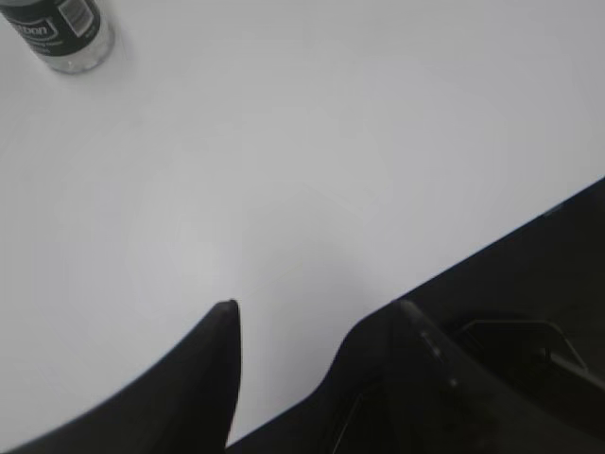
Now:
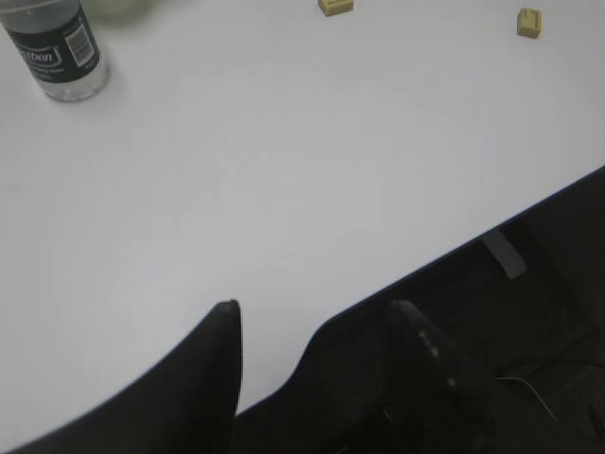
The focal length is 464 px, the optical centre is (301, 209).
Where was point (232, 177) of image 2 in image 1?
[255, 157]
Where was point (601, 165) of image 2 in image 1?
out of view
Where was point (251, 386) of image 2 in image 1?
[285, 388]
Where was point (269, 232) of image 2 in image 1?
[299, 220]
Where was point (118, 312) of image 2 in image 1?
[145, 312]
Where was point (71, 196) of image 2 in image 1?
[85, 185]
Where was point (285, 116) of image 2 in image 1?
[312, 81]
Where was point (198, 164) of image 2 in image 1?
[218, 142]
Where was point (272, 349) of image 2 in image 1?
[305, 349]
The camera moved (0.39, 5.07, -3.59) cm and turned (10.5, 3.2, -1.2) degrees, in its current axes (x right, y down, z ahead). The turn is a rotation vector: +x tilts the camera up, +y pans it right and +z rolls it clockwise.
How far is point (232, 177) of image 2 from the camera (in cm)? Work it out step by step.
In image 1: (255, 157)
Lens distortion: small
Corrected for the turn = (255, 157) rotated by (-10.5, -3.2, 1.2) degrees = (229, 241)
Shift in y = 241 - 177 = 64 px
Pixels from centre = 241 - 209 = 32 px
Depth = (focal length * move down - pixels from centre * move ahead) / shift = (464 * 5.07 - 32 * (-3.59)) / 64 = (2352.48 - (-114.88)) / 64 = 2467.36 / 64 = 38.6 cm
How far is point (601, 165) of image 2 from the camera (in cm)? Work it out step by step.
In image 1: out of view, so can't triangulate
Estimated depth ≈ 42.0 cm
